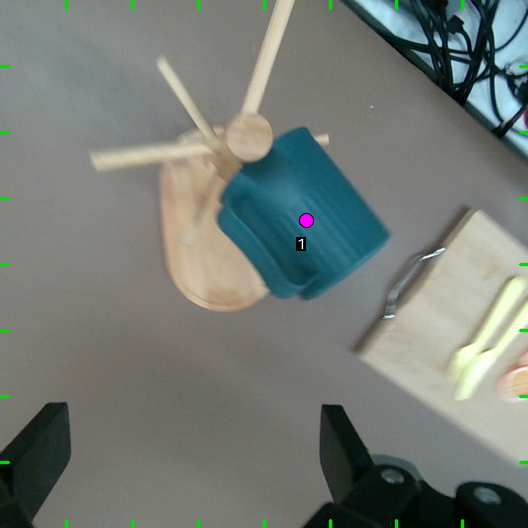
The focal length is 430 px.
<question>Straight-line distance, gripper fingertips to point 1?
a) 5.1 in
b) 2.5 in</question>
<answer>a</answer>
